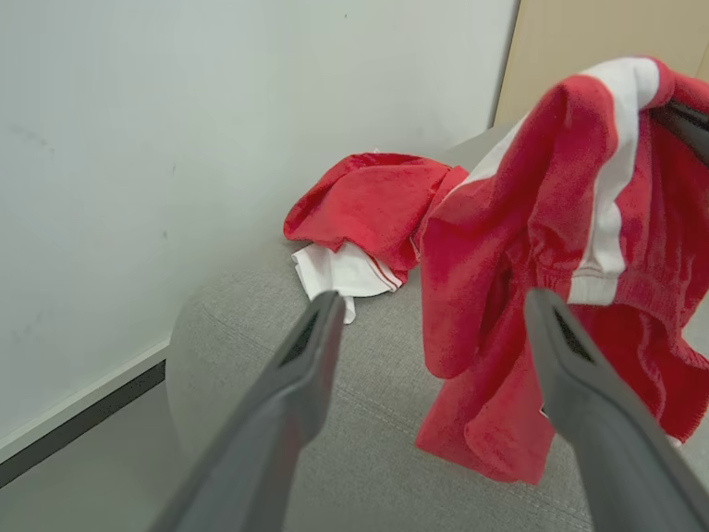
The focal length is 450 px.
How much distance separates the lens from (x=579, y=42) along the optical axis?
1317 millimetres

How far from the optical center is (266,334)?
44.0 centimetres

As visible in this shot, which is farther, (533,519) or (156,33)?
(156,33)

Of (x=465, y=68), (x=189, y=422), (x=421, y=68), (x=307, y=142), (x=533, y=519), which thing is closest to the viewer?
(x=533, y=519)

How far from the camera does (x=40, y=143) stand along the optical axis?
0.536 m

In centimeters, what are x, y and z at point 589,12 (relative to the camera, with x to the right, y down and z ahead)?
(74.7, -81.7, 133.8)

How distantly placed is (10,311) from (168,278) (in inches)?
8.12

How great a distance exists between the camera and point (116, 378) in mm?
726

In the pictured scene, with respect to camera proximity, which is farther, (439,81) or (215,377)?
(439,81)

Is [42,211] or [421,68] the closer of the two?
[42,211]

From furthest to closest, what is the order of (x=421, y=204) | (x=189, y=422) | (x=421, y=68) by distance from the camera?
(x=421, y=68) > (x=189, y=422) > (x=421, y=204)

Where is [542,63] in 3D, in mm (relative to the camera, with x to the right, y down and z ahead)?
(581, -633, 1330)

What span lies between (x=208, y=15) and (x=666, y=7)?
1.385 m

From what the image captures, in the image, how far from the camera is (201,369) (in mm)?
469

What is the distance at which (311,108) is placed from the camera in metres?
0.851

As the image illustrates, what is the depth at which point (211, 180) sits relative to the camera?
29.15 inches

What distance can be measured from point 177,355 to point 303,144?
501mm

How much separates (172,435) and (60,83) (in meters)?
0.490

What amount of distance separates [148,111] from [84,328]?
0.996 ft

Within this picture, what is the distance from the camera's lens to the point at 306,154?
2.927 feet

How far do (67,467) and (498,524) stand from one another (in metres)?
0.610

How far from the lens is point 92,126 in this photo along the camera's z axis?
57.3cm

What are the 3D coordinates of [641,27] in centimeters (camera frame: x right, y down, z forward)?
(90.7, -76.6, 130.2)
